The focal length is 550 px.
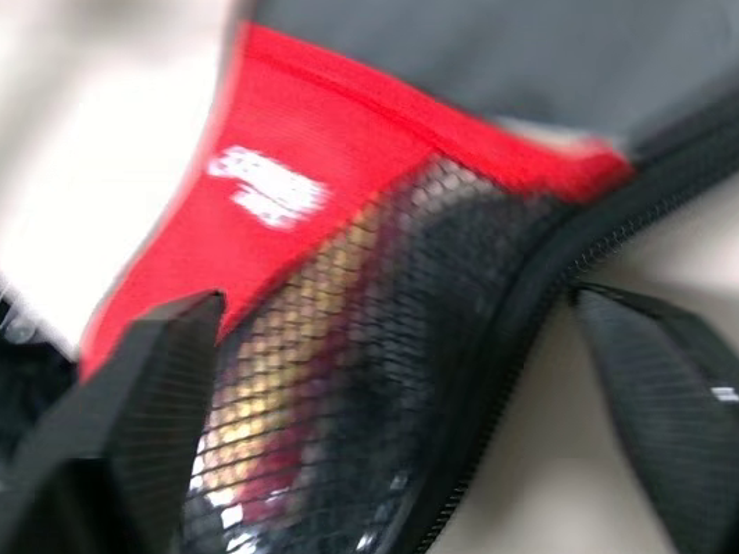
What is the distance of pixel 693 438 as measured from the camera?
7.3cm

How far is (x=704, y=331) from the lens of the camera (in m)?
0.08

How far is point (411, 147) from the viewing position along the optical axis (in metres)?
0.13

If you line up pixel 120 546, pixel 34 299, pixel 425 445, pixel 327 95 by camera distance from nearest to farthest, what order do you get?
1. pixel 120 546
2. pixel 425 445
3. pixel 327 95
4. pixel 34 299

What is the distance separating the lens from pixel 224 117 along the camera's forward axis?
172mm

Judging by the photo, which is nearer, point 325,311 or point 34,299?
point 325,311

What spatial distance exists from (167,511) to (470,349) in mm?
65

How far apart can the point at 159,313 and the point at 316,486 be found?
5.4 centimetres

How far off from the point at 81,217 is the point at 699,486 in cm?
23.7

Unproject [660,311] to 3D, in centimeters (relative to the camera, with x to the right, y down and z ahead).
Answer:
(4.4, 0.5, 8.5)

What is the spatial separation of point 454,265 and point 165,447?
2.67 inches

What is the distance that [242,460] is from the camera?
12.0 centimetres

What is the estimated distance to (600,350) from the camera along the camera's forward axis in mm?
98

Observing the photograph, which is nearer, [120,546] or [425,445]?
[120,546]

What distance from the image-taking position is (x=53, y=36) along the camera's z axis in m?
0.28

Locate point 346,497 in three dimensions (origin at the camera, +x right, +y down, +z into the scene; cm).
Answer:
(-0.5, 4.5, 11.4)

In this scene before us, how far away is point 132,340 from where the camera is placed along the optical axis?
7.6cm

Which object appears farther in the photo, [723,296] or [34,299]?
[34,299]

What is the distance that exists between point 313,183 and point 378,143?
19mm

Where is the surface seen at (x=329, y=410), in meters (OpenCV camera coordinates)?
(-0.009, 0.029, 0.118)

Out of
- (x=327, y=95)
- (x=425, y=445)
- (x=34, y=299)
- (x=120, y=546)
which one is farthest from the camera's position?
(x=34, y=299)

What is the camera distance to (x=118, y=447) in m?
0.06
